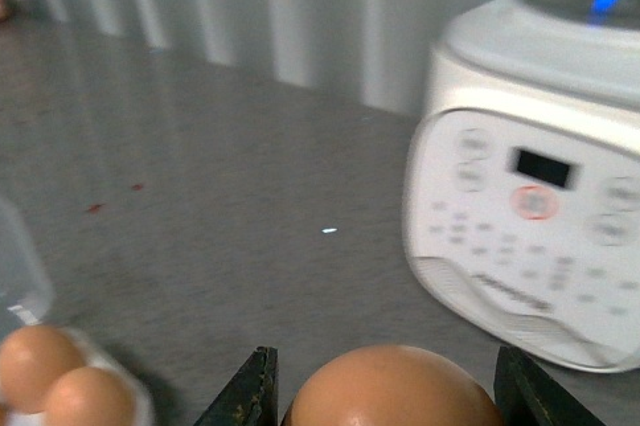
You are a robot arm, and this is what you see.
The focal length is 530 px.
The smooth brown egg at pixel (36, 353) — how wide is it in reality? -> 1.7 inches
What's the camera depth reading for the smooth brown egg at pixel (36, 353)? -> 10.5 inches
